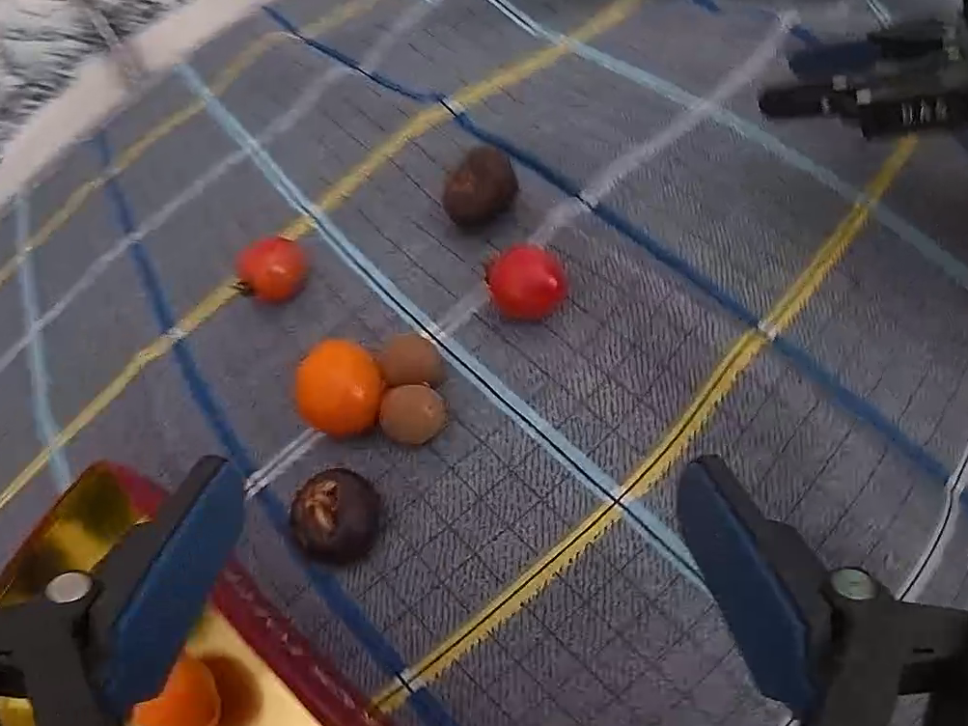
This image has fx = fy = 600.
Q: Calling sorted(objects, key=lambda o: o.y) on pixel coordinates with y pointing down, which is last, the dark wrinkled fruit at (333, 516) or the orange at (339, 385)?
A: The dark wrinkled fruit.
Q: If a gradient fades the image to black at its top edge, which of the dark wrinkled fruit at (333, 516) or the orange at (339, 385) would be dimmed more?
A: The orange.
